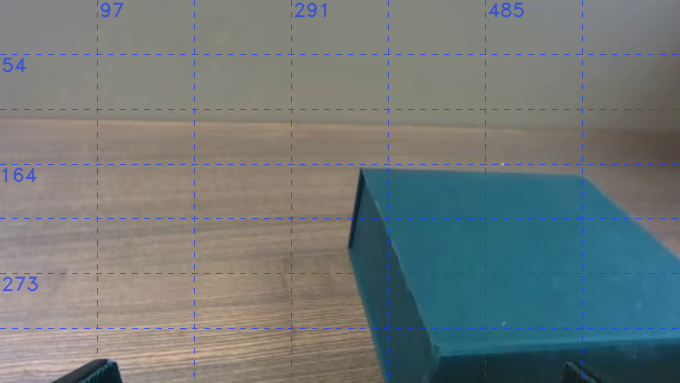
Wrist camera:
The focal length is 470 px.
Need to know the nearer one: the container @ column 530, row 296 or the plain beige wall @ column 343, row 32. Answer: The container
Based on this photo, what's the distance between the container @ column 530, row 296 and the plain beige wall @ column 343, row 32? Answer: 439 mm
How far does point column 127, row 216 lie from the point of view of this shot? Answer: 410 mm
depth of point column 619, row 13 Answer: 669 mm
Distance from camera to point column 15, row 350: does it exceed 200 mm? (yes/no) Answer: Yes
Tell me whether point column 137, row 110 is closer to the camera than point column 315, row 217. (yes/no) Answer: No
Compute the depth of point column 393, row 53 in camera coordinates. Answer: 625 mm
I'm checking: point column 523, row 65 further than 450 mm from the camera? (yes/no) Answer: Yes
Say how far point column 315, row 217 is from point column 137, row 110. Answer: 298 mm
